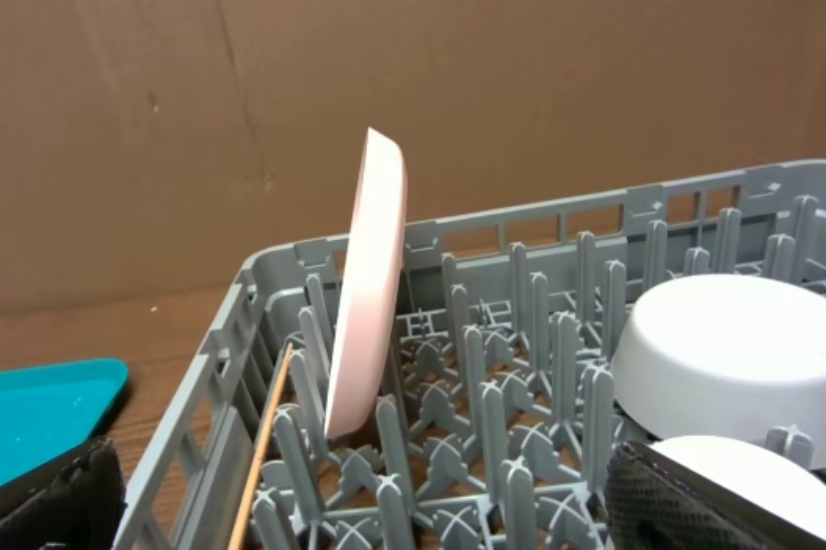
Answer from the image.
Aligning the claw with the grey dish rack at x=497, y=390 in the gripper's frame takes 6 cm right and 8 cm down.
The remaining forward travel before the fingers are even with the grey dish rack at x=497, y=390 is 13 cm.
